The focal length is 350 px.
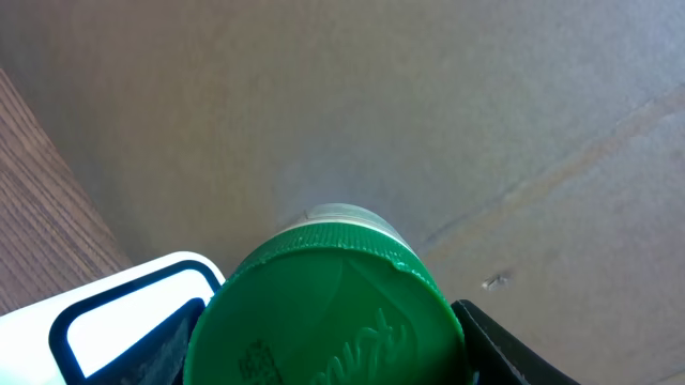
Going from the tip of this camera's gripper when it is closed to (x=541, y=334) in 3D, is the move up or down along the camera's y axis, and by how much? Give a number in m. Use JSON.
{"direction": "down", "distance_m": 0.057}

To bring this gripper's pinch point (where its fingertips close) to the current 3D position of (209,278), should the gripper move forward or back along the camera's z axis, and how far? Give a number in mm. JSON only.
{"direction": "forward", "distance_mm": 116}

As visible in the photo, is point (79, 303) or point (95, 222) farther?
point (95, 222)

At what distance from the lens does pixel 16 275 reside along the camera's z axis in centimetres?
21.1

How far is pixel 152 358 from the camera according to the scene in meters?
0.066

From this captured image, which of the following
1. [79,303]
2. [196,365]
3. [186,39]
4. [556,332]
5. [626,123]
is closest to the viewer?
[196,365]

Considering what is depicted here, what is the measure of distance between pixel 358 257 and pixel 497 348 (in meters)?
0.032

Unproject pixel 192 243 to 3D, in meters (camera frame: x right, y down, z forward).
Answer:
(-0.119, 0.042, 0.279)

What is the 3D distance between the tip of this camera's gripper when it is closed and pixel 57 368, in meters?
0.133

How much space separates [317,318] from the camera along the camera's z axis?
0.240 ft

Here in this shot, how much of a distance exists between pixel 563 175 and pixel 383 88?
0.123 meters

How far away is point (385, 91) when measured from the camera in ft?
0.751

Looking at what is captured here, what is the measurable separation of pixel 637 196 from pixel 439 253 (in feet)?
0.383

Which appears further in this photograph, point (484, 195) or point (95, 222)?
point (95, 222)

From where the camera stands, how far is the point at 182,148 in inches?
10.74

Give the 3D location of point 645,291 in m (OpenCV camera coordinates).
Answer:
(0.180, 0.059, 0.202)

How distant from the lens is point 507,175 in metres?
0.215

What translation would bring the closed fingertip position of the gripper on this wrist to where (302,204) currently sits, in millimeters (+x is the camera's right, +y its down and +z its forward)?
(-27, -25, 157)

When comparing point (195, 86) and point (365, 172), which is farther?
point (195, 86)

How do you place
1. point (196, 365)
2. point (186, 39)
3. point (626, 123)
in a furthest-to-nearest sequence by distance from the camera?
point (186, 39)
point (626, 123)
point (196, 365)

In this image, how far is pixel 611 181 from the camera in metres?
0.201

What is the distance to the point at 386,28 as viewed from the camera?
225 millimetres

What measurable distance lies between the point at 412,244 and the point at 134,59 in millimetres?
261

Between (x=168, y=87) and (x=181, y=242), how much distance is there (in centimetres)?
12.4

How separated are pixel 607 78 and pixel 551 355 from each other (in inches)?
6.75

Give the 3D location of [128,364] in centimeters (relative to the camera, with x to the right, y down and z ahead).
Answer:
(-3.7, 3.1, 6.1)

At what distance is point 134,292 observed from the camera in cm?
18.0
